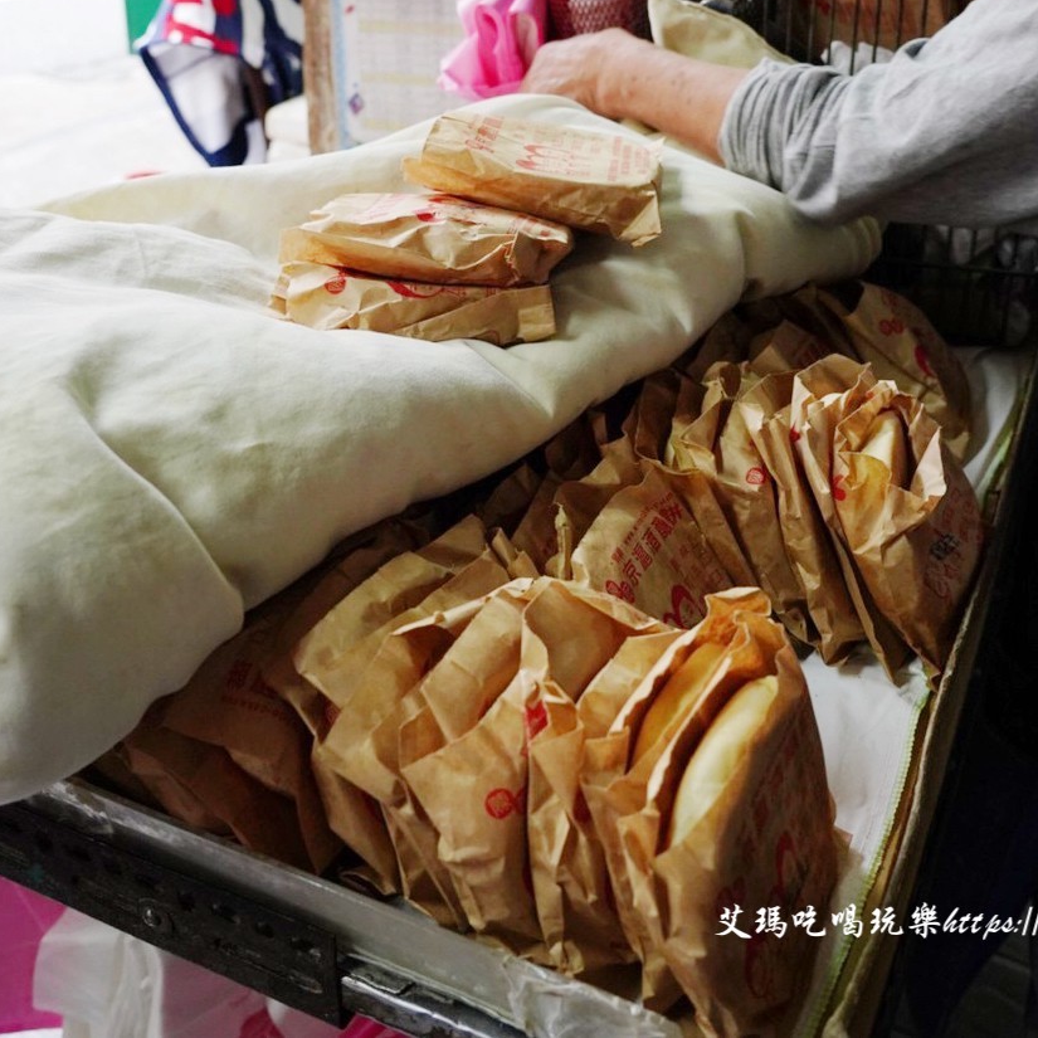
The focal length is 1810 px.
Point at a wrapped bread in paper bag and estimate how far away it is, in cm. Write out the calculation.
Pixel: (662, 753)
Edge pixels: (644, 1000), (724, 593)
Span in pixels = sqrt((724 - 644)**2 + (1000 - 593)**2) = 415 px
True span ~ 17.3 cm
Depth = focal length * true span / span in pixels = 1810 * 17.3 / 415 = 75.5 cm
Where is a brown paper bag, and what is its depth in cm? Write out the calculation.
Pixel: (560, 773)
Edge pixels: (575, 588), (575, 973)
Span in pixels = 973 - 588 = 385 px
True span ~ 16.3 cm
Depth = focal length * true span / span in pixels = 1810 * 16.3 / 385 = 76.6 cm
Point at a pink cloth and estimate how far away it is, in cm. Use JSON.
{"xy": [502, 15], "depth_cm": 138.7}
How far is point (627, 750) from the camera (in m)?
0.754
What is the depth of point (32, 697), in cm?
73.3
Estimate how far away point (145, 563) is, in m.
0.754
